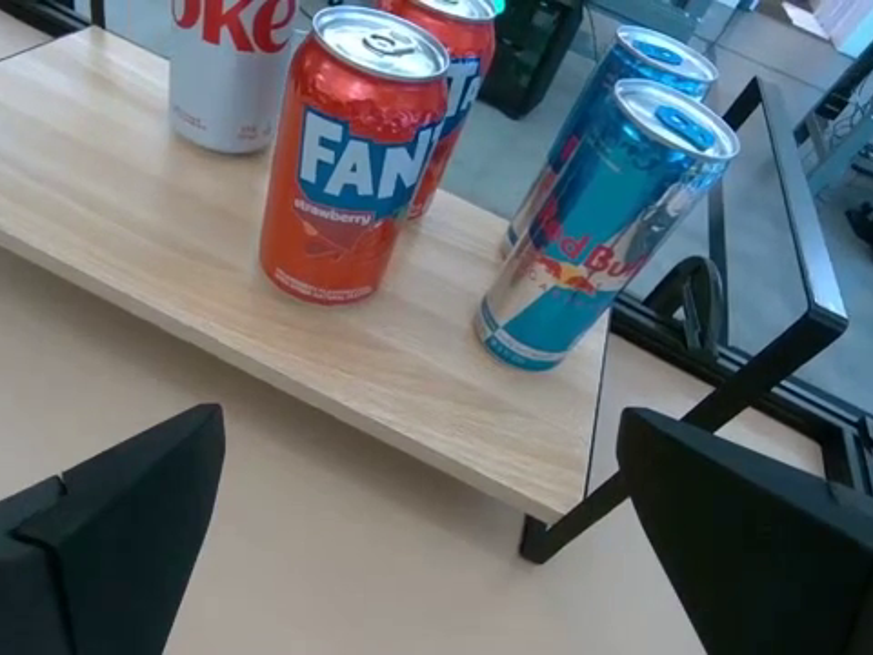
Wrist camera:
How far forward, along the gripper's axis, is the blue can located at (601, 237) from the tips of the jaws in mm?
145 millimeters.
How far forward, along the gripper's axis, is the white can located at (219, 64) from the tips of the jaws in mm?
240 millimeters.
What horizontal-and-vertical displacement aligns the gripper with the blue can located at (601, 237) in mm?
83 millimeters to the right and 6 millimeters up.
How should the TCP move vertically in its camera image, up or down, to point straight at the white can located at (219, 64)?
Up.
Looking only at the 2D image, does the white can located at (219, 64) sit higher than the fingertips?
Yes.
